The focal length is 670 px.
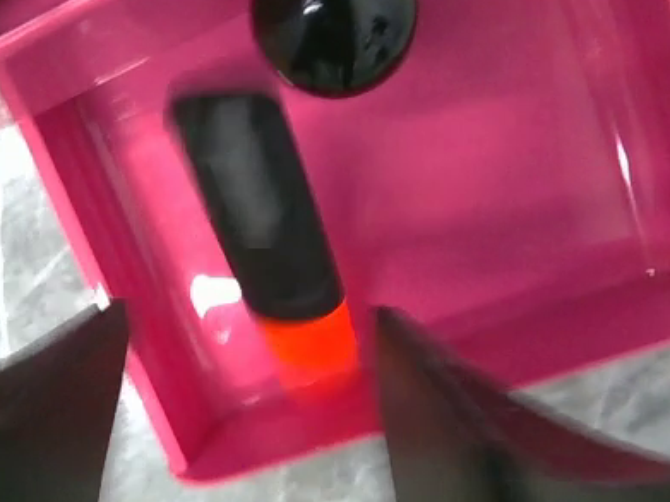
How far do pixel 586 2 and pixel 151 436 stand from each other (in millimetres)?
200

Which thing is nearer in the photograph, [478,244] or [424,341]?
[424,341]

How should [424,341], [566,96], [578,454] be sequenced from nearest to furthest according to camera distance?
[578,454] → [424,341] → [566,96]

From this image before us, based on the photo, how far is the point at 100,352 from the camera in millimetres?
121

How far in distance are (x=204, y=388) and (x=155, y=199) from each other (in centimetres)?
6.4

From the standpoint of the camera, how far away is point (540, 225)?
21.4 cm

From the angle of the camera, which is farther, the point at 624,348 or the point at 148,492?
the point at 148,492

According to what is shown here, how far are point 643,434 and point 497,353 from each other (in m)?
0.072

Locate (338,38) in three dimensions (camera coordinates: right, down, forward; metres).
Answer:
(0.000, -0.036, 0.114)

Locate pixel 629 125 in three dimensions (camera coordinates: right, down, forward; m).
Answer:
(0.086, -0.037, 0.204)

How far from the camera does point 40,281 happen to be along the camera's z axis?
22.8 centimetres

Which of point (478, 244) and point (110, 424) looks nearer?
point (110, 424)

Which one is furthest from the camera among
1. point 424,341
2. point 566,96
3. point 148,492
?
point 148,492

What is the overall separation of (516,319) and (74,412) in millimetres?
149

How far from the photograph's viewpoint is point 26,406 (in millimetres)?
86

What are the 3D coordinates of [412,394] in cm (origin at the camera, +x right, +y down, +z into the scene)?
(1.2, 2.2, 10.4)

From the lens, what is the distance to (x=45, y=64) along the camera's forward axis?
0.119 m

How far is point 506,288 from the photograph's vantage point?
22.0 centimetres

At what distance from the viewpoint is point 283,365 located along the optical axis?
21.7 centimetres

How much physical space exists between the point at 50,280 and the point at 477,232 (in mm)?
145

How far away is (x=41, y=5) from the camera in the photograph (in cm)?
10.7

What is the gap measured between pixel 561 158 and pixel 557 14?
42 mm

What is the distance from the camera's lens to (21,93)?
0.129 m
